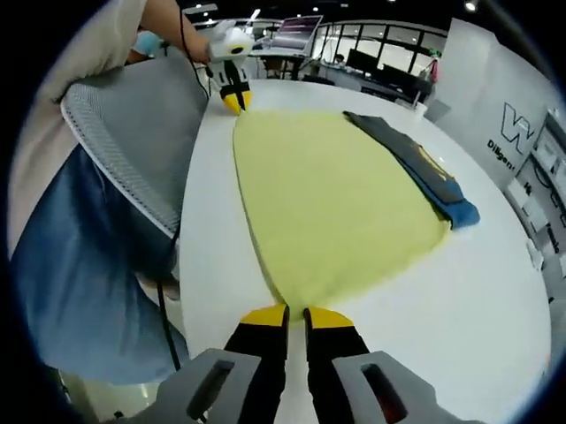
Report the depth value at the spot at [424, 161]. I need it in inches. 12.4
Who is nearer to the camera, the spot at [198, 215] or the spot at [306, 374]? spot at [306, 374]
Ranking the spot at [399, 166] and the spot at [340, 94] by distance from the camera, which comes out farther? spot at [340, 94]
